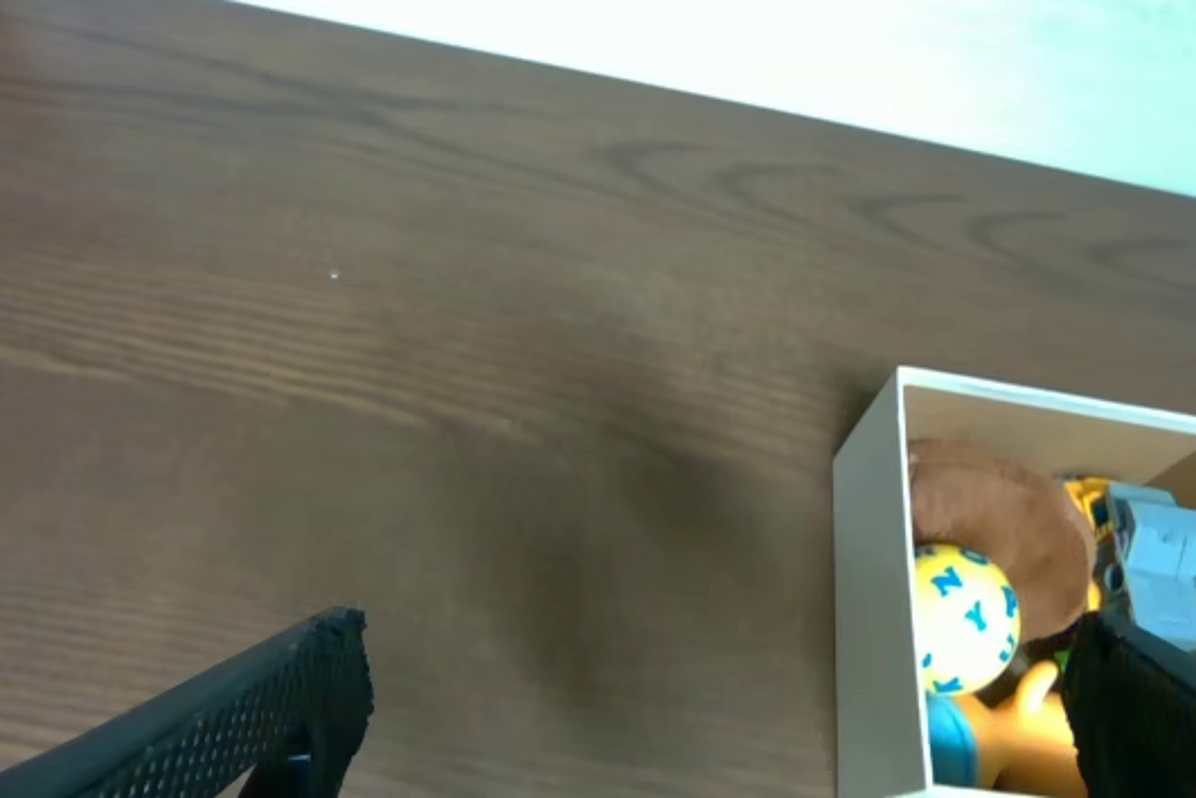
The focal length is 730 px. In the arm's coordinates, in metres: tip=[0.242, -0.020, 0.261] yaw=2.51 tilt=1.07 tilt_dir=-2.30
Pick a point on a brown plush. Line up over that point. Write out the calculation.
Brown plush: pixel (989, 508)
Going straight down, the gripper lands: below the picture
Offset right in the picture ≈ 0.172 m
Offset up in the picture ≈ 0.127 m
Picture right, in the arm's axes = (cos(yaw), sin(yaw)) = (cos(2.51), sin(2.51)) = (-0.807, 0.590)
Picture up, in the arm's axes = (-sin(yaw), cos(yaw)) = (-0.590, -0.807)
Move = offset right × picture right + offset up × picture up = 0.172 × (-0.807, 0.590) + 0.127 × (-0.590, -0.807) = (-0.214, -0.001) m
New position = tip + move = (0.242, -0.020) + (-0.214, -0.001) = (0.028, -0.021) m
Length of the move = √((-0.214)² + (-0.001)²) = 0.214 m
Lined up already (within 0.02 m)? 0.214 ≥ 0.02, so no
